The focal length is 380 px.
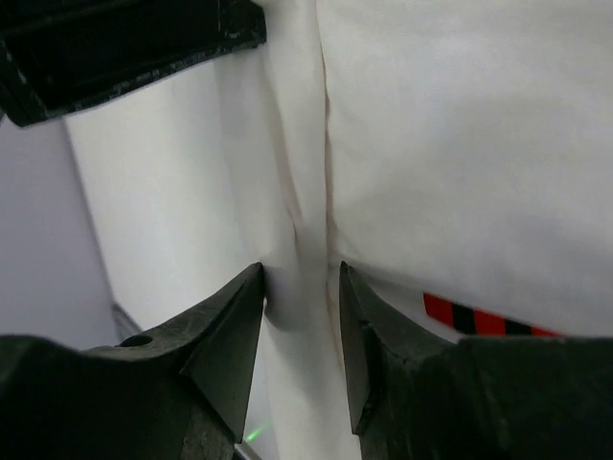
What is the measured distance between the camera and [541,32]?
0.280 ft

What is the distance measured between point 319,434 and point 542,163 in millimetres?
153

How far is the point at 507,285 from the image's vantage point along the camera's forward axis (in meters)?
0.11

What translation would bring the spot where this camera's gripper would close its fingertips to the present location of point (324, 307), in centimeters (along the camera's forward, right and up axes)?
(1.3, 1.0, -1.6)

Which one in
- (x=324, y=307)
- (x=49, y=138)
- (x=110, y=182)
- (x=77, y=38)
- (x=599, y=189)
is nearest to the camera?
(x=599, y=189)

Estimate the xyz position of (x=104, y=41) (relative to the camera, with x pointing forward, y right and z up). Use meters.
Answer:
(0.112, -0.063, 0.056)

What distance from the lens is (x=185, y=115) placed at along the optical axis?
0.22 m

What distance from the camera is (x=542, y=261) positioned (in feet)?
0.32

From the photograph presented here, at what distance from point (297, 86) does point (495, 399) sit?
0.414 feet

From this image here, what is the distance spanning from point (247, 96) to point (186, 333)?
0.332ft

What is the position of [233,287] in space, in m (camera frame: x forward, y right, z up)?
(0.118, -0.025, -0.018)

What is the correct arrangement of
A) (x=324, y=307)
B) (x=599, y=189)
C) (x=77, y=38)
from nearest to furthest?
(x=599, y=189)
(x=77, y=38)
(x=324, y=307)

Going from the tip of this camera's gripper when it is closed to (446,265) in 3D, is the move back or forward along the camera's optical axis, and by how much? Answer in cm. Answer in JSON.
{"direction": "back", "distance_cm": 2.8}

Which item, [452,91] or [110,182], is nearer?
[452,91]

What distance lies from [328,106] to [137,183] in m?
0.23

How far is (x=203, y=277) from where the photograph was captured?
26.9cm

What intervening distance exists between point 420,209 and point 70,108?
112 millimetres

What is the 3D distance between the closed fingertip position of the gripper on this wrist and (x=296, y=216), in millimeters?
23

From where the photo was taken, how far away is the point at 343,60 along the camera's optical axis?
0.13 m

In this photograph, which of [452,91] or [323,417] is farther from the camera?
[323,417]

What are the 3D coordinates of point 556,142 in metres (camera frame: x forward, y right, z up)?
(0.089, 0.058, 0.020)

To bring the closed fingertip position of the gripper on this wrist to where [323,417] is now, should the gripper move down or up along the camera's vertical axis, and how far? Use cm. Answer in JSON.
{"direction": "down", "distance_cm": 7.0}

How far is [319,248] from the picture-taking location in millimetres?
153

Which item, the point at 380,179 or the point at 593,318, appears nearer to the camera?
the point at 593,318

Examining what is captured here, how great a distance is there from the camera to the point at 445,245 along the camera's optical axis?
11.9 centimetres

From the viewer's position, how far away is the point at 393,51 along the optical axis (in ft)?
0.37
